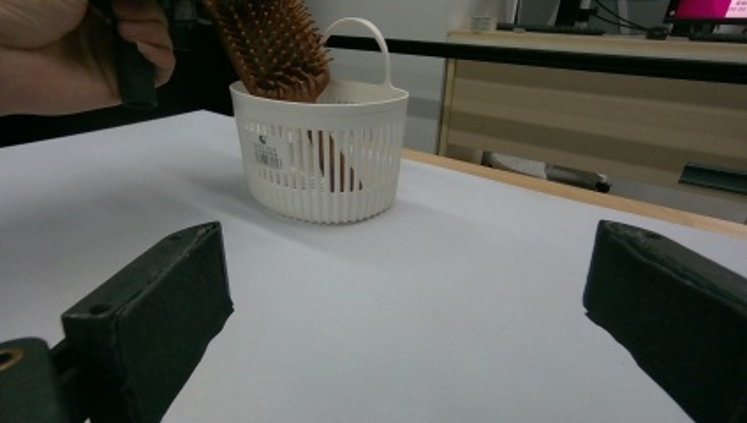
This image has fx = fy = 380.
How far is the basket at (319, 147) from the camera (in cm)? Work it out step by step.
Real size ≈ 13.6 cm
Edges: (241, 139), (405, 109)
Size in pixels = sqrt((405 - 241)^2 + (139 - 109)^2) = 167 px
Depth = focal length * real size / size in pixels = 380 * 13.6 / 167 = 30.9 cm
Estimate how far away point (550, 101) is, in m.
1.296
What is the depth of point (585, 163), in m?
1.318
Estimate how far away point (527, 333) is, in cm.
21.5
